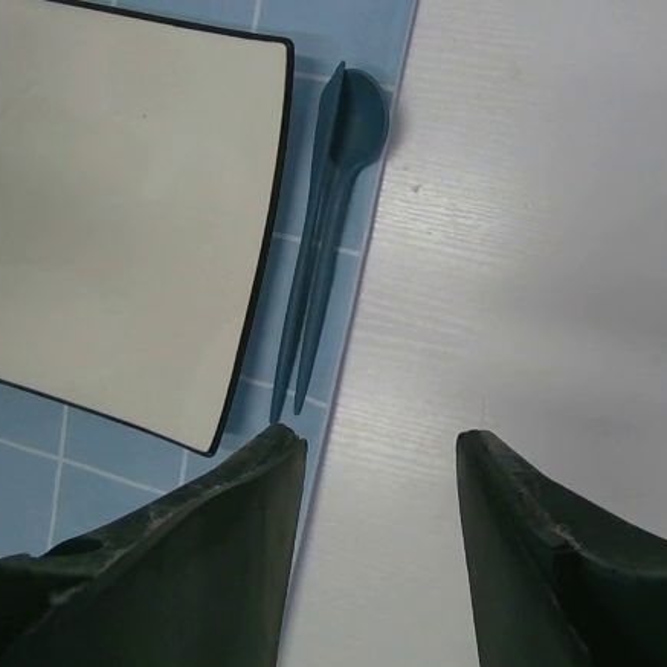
<question>Please say distance from gripper finger tip until the blue spoon near 356,144.</question>
<answer>19.5 centimeters.</answer>
